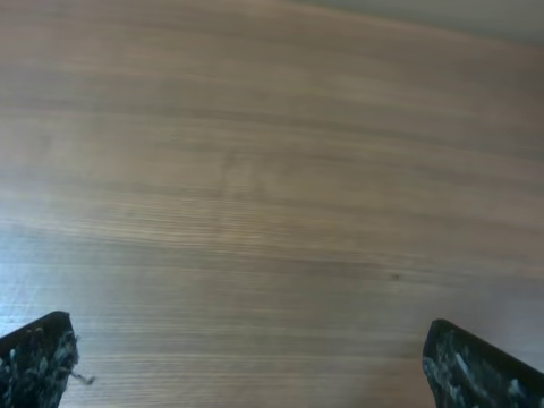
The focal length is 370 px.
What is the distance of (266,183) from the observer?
0.35 m

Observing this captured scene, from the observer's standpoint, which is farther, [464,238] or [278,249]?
[464,238]

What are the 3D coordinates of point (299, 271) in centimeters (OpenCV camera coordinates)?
(2.3, 5.8, 31.6)

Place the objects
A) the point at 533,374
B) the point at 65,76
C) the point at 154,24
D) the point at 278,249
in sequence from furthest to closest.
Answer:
1. the point at 154,24
2. the point at 65,76
3. the point at 278,249
4. the point at 533,374

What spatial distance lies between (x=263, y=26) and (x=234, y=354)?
0.40 meters

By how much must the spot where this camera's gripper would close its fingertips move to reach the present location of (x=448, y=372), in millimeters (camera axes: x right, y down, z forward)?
(47, 5, -8)

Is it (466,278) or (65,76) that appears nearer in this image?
(466,278)

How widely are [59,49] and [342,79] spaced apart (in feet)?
1.07

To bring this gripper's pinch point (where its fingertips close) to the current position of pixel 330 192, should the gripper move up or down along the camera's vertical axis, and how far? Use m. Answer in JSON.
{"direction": "up", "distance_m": 0.046}

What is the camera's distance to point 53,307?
0.26 metres

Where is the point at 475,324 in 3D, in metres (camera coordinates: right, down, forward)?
(0.176, 0.105, 0.325)

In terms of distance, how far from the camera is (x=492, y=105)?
0.48 meters

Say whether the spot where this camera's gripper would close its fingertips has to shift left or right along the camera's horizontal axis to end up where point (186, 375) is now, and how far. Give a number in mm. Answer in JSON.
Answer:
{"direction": "left", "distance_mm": 56}

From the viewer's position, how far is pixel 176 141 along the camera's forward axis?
1.176 ft

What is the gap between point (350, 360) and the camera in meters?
0.29

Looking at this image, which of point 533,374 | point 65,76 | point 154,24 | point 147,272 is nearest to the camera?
point 533,374

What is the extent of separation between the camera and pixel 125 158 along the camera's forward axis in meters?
0.34

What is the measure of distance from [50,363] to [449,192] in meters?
0.40

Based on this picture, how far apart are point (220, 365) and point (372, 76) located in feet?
1.25

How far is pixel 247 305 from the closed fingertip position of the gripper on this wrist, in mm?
204

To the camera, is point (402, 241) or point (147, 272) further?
point (402, 241)

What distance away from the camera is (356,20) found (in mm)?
522

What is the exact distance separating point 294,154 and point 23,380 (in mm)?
327

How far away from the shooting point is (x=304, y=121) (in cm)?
40.5

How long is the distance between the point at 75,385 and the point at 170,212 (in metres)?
0.15

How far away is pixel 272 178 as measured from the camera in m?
0.36

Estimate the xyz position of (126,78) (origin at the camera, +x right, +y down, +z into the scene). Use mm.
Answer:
(-157, -135, 386)
